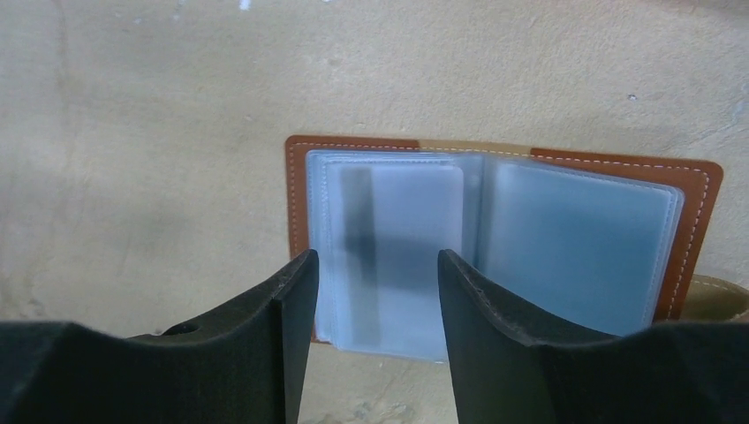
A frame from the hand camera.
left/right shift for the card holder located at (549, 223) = Right by 66 millimeters.
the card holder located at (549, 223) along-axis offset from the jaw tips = 9 millimeters.
